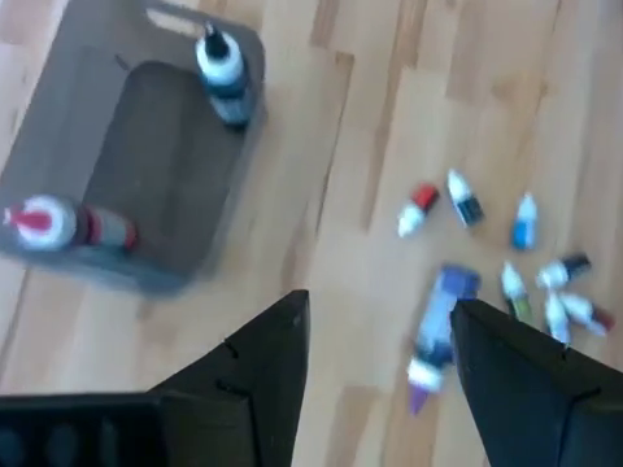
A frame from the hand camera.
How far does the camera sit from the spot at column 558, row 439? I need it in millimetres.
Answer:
About 60 mm.
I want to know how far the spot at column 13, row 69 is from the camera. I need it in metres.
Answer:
About 0.379 m.
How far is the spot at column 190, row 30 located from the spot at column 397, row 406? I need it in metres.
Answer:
About 0.374 m.
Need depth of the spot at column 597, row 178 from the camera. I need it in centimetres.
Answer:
About 36.6 cm.
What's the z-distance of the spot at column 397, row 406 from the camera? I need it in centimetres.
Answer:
About 34.4 cm.
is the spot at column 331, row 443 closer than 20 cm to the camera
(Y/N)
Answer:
N.
